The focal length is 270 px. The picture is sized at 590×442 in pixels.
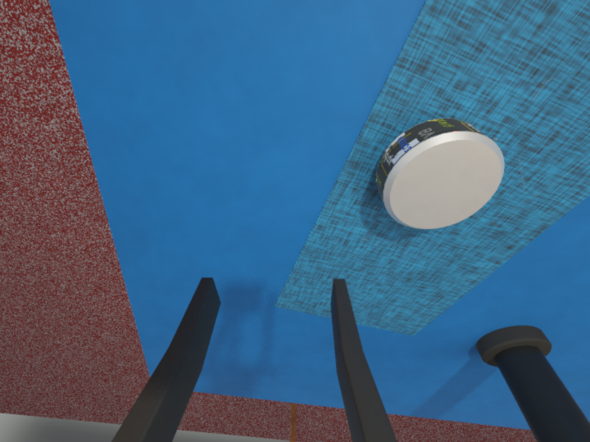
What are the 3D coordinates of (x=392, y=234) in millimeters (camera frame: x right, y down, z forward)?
(101, 14, 274)

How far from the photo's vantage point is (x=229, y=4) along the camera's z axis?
162 mm

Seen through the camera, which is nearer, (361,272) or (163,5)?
(163,5)

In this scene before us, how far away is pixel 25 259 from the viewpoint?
141.9 cm

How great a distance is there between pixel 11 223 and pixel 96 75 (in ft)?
5.295

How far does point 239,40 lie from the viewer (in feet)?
0.568

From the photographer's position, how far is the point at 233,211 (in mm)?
262

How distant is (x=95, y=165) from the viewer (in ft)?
0.768

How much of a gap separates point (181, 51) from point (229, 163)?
0.084 m

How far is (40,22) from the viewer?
764mm

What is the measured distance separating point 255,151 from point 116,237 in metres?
0.191

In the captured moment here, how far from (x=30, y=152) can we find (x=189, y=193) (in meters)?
1.226

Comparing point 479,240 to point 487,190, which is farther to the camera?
point 479,240

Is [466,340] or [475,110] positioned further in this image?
[466,340]

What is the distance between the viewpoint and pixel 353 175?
0.232 meters

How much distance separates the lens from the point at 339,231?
10.74 inches

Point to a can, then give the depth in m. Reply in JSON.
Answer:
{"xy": [438, 173], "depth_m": 0.190}

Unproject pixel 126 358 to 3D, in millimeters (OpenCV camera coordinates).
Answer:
(-1366, 1114, 2157)
